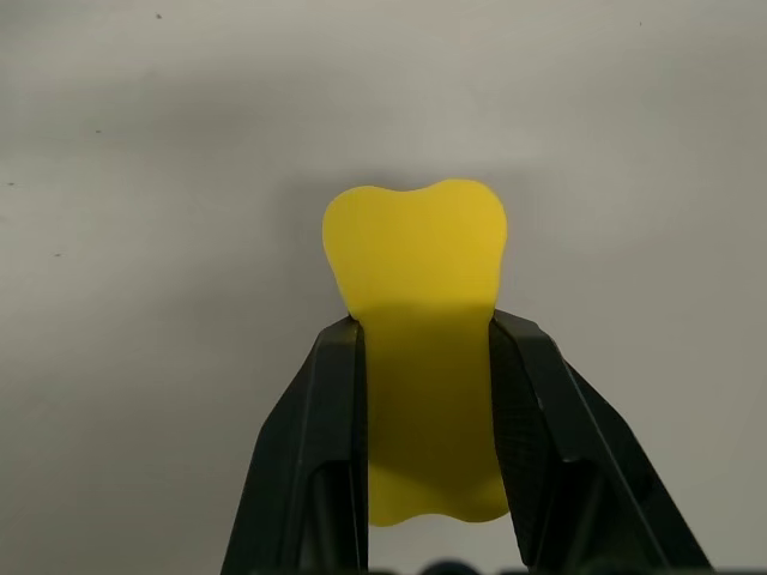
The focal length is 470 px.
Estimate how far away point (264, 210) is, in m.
0.12
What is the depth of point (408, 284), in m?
0.09
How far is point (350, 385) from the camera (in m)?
0.07
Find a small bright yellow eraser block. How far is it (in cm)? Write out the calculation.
Pixel: (417, 347)
Edge pixels: (413, 191), (426, 513)
Span in the image = sqrt((426 - 413)^2 + (513 - 191)^2) = 322 px
Real span ≈ 6.1 cm
Distance = focal length * real span / span in the image = 470 * 6.1 / 322 = 8.9 cm
